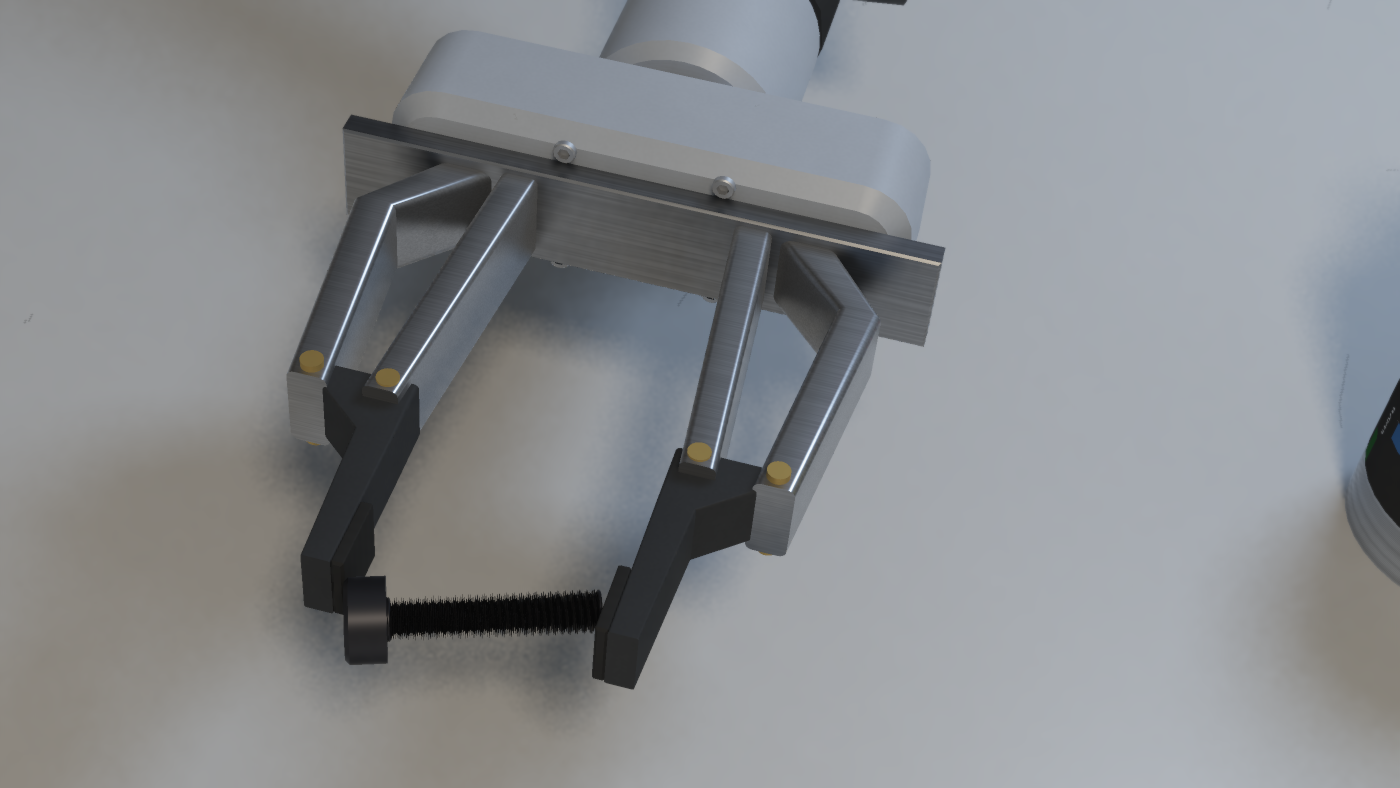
**Question:** What depth would a depth sensor at the camera report for the bolt seen at [387, 620] (inches)? Tell me briefly.
**Answer:** Depth: 14.6 inches.

**Question:** From where the camera stands, is the spot at [1364, 526] or the spot at [445, 138] closer? Tell me briefly.
**Answer:** The spot at [445, 138], I think.

**Question:** farther from camera: the spot at [754, 184] or the spot at [66, 210]? Tell me briefly.
**Answer:** The spot at [66, 210], I'd say.

